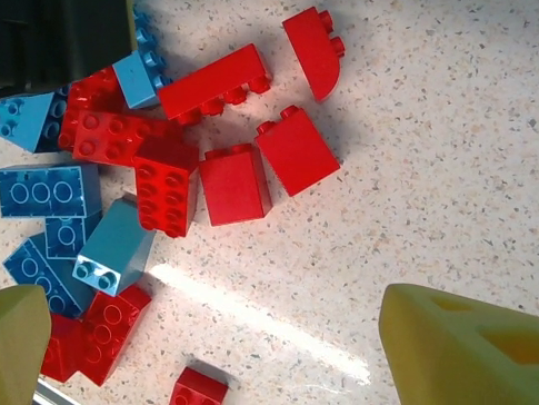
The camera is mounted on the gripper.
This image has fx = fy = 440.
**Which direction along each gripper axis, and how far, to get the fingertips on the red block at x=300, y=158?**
Move 4.8 cm to the right, 3.9 cm down and 14.0 cm forward.

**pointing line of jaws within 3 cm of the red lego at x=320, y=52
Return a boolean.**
false

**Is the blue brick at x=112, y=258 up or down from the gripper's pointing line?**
You'd move down.

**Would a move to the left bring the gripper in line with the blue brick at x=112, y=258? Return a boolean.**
true

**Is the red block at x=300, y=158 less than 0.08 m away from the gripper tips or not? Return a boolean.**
false

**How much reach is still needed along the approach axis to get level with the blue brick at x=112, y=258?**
About 14.0 cm.

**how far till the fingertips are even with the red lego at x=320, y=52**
Roughly 16.1 cm ahead of the tips.

